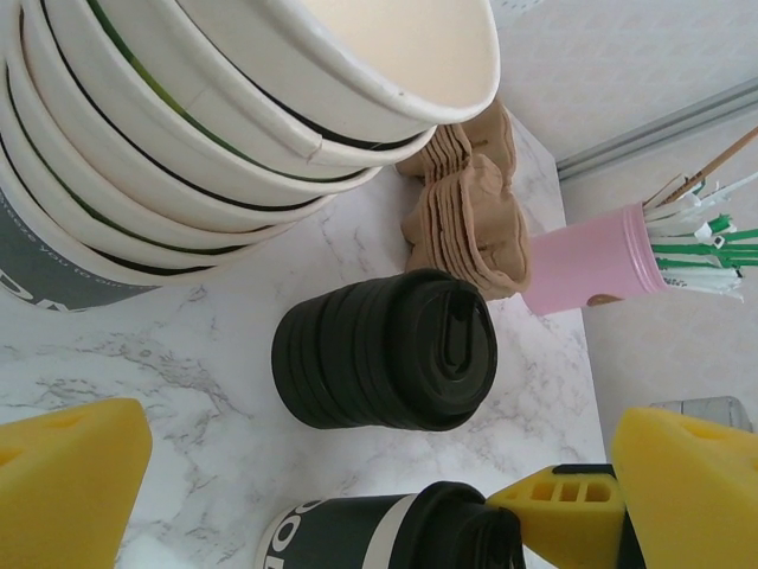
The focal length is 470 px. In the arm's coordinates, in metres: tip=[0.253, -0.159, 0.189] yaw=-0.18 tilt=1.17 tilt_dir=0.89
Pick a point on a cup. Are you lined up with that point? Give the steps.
Cup: at (345, 539)
Going straight down, the gripper lands at: (82, 455)
Gap right in the picture ≈ 0.093 m
Gap up in the picture ≈ -0.033 m
Picture right, in the arm's axes = (cos(yaw), sin(yaw)) = (cos(-0.18), sin(-0.18)) = (0.984, -0.179)
Picture up, in the arm's axes = (-sin(yaw), cos(yaw)) = (0.179, 0.984)
Move = gap right * picture right + gap up * picture up = 0.093 * (0.984, -0.179) + (-0.033) * (0.179, 0.984) = (0.086, -0.049) m
New position = tip + move = (0.253, -0.159) + (0.086, -0.049) = (0.339, -0.208) m
Length of the move = sqrt(0.086^2 + (-0.049)^2) = 0.099 m
Lined up (within 0.02 m)? 0.099 >= 0.02, so no
